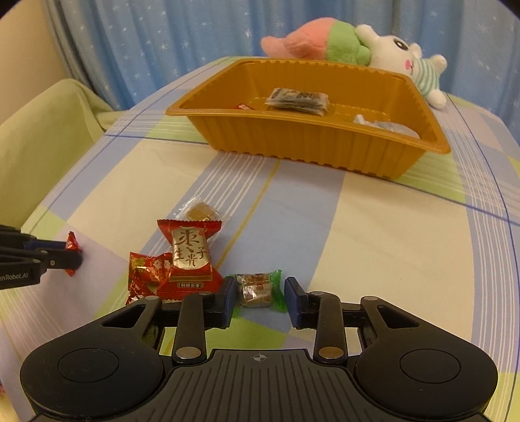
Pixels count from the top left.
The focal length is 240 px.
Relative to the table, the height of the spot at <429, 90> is 31mm.
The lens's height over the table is 168mm.
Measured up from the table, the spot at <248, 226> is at 0mm.
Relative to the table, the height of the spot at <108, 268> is 0mm.
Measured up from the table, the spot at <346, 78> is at 46mm.
